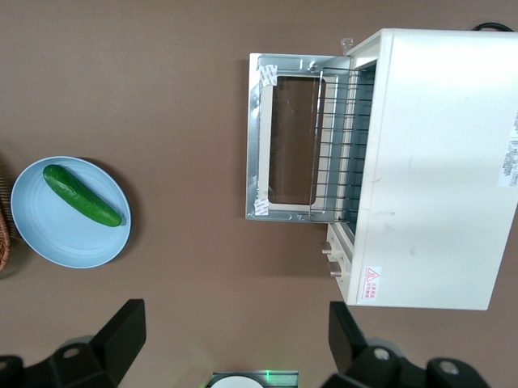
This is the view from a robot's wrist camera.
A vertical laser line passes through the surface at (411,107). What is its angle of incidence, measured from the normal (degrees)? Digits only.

2

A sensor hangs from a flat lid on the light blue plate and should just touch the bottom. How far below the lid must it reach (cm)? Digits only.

2

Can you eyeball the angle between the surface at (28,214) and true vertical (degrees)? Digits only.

66

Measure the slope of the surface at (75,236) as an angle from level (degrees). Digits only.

1

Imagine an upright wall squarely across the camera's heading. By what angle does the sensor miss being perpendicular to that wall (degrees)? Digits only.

16

